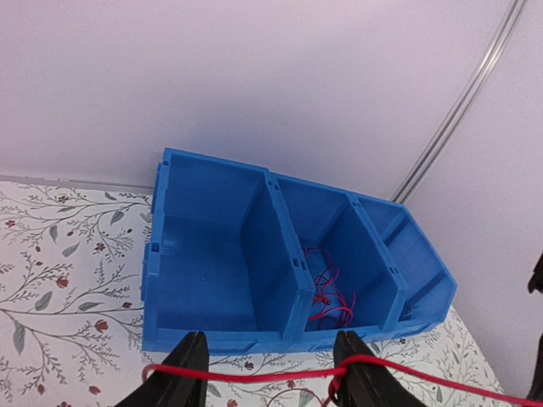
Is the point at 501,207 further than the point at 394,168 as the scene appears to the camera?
No

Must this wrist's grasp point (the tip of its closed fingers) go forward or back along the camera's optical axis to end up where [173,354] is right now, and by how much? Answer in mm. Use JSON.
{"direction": "back", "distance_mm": 19}

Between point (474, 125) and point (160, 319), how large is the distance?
0.74m

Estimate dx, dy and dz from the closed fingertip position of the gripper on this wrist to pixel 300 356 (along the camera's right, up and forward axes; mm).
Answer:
(40, -145, 231)

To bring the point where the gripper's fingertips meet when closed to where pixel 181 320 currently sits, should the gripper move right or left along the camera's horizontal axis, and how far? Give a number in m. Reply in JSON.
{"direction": "left", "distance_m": 0.099}

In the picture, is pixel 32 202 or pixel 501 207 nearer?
pixel 32 202

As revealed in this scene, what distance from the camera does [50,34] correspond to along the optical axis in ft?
0.84

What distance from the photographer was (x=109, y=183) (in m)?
0.45

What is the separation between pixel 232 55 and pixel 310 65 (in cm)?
13.2

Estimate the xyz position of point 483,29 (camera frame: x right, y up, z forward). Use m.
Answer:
(0.517, 0.411, 0.480)

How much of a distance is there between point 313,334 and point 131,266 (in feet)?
0.77

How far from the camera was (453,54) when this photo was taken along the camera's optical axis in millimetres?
515

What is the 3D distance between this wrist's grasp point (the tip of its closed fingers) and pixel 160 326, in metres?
0.24

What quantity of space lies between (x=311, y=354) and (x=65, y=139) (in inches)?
18.58

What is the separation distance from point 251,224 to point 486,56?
0.68 meters

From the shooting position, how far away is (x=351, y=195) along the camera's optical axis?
450mm

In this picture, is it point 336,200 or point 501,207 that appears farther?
point 501,207

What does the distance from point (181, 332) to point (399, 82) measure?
22.91 inches

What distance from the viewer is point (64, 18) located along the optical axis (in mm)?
253

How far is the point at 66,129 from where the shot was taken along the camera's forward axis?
356mm

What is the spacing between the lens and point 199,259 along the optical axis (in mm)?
377

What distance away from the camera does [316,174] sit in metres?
0.63

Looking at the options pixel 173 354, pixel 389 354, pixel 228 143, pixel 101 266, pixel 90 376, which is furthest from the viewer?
pixel 228 143

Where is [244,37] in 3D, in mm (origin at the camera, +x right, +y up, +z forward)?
(-35, 233, 372)

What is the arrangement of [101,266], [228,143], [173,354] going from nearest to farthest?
[173,354] → [101,266] → [228,143]

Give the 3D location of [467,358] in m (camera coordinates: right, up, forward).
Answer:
(0.380, -0.304, 0.406)

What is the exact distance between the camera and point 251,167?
1.322 ft
